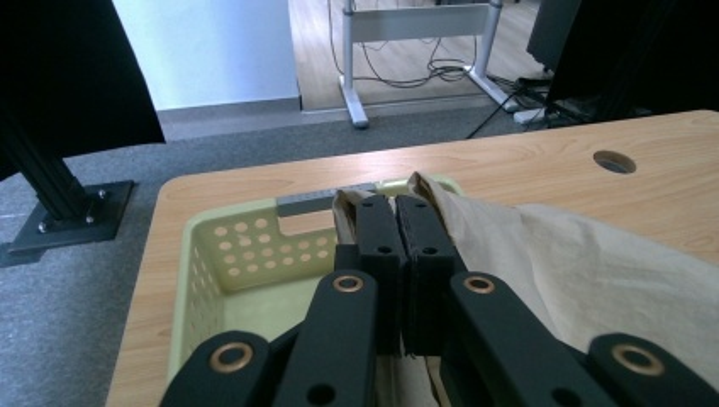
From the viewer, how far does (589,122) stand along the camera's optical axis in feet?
5.514

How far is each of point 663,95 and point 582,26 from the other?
0.456 metres

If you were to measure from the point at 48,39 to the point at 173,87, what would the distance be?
25.63 inches

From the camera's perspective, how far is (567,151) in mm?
481

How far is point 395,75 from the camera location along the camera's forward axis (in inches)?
84.88

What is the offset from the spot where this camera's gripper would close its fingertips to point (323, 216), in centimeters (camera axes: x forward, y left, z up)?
(27.5, 4.8, -0.6)

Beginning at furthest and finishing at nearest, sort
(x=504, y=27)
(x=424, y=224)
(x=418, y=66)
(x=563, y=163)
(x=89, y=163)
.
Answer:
(x=504, y=27)
(x=418, y=66)
(x=89, y=163)
(x=563, y=163)
(x=424, y=224)

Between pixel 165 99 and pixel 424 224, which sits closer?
pixel 424 224

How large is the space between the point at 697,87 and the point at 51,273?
232.8cm

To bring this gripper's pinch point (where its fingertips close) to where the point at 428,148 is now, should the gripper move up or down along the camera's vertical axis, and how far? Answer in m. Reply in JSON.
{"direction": "up", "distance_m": 0.080}

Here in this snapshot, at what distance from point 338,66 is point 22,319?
1.858 metres

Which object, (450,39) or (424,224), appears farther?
(450,39)

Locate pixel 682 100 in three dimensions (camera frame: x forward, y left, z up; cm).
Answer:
(144.5, -127.8, 40.7)

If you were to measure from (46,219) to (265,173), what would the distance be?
3.983 ft

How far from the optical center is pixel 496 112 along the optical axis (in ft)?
5.998

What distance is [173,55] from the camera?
1.519 meters

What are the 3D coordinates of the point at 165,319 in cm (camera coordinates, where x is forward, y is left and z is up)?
(29.6, 15.7, -9.4)

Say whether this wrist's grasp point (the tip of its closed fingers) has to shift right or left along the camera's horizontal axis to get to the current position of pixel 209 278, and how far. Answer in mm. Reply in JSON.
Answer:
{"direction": "left", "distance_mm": 124}

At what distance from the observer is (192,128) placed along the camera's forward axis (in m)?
1.677

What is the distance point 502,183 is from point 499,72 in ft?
6.823

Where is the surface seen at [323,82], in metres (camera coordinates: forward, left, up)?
(2.070, 0.205, 0.683)

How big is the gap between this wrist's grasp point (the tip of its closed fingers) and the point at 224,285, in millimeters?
236

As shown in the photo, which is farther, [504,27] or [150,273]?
[504,27]

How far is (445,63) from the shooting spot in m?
2.278

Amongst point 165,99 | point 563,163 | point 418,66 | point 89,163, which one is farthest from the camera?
point 418,66

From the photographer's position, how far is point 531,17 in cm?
304.8

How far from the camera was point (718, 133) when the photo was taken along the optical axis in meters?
0.518
